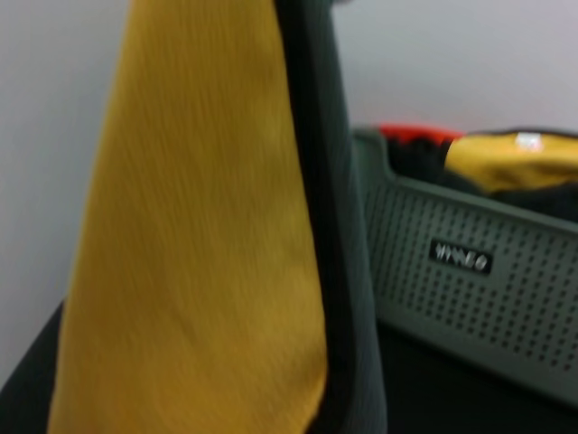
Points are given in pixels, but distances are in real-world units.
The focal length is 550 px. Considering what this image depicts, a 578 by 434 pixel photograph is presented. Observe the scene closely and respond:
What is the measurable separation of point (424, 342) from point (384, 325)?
43 mm

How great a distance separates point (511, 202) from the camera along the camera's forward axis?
1.595 ft

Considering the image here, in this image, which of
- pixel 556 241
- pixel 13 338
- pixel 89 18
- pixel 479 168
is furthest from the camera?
pixel 13 338

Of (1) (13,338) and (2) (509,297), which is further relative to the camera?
(1) (13,338)

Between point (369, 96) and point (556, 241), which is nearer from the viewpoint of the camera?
point (556, 241)

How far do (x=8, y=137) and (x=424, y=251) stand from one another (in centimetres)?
50.6

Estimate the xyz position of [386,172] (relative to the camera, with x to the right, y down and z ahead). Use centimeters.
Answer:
(8.6, -4.4, 51.3)

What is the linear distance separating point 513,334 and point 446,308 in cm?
5.9

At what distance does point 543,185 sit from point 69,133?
1.751 feet

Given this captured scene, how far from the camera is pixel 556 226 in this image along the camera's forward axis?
0.44 meters

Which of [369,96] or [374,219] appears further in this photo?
[369,96]

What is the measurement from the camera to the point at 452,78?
706mm

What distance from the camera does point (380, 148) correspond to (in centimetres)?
51.7

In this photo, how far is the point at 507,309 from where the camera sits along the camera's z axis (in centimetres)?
47.0

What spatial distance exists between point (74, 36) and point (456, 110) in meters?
0.48

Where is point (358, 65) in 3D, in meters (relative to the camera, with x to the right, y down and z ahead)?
(0.080, -0.193, 0.689)

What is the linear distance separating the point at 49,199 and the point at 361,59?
1.403 ft

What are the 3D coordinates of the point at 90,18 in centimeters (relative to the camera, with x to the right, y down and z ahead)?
(-23.4, -23.1, 63.4)

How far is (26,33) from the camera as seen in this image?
0.63 meters

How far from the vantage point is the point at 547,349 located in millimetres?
461

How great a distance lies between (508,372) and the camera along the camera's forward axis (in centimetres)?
48.2

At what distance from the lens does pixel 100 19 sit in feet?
2.08

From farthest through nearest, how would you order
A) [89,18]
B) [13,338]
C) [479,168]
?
[13,338], [89,18], [479,168]
